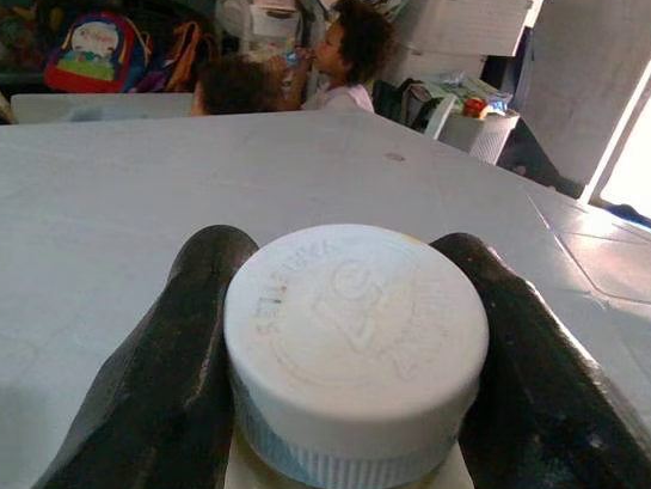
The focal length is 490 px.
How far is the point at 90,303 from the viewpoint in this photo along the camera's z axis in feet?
0.833

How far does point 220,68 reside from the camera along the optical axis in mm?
947

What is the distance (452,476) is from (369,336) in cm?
3.0

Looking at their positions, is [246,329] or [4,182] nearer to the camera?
[246,329]

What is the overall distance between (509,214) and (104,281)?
1.252 ft

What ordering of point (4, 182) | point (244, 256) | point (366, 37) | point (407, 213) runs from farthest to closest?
point (366, 37)
point (407, 213)
point (4, 182)
point (244, 256)

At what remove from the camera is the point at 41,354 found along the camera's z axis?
21.8 cm

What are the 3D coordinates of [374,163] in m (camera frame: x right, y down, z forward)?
(0.055, -0.093, 0.547)

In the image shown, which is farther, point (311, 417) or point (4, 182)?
point (4, 182)

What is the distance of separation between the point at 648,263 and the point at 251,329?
0.492m

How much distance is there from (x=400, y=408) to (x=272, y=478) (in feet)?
0.085

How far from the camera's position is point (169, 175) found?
1.362 feet

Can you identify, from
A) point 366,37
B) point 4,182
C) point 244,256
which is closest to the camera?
point 244,256

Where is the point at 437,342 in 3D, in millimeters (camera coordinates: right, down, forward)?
(15, 13, 64)

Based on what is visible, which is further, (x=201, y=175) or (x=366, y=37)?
(x=366, y=37)

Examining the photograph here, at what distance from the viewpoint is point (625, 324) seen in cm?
34.8

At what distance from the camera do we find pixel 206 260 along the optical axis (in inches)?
2.94

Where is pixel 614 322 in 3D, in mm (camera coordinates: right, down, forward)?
(204, 55, 348)

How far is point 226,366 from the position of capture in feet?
0.213

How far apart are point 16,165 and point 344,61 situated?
92.5 cm

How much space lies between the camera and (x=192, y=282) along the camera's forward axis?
7.0 cm

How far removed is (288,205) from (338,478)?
0.351 metres

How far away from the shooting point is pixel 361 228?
0.079 meters
